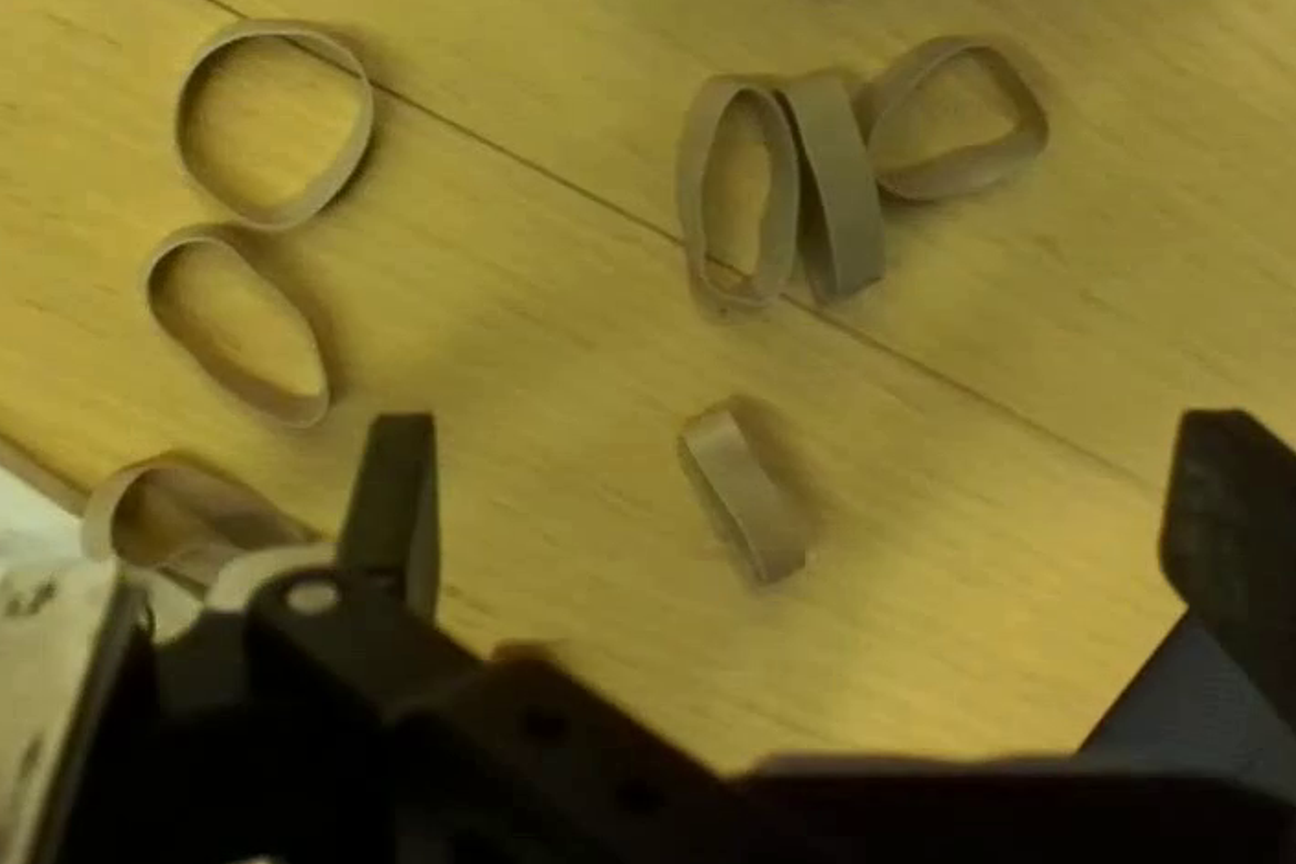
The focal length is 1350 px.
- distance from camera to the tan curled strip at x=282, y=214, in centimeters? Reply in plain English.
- From the viewpoint of this photo, the tan curled strip at x=282, y=214 is 28.3 centimeters away.
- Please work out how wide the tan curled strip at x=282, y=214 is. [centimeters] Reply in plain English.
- The real-world width of the tan curled strip at x=282, y=214 is close to 4.0 centimeters.
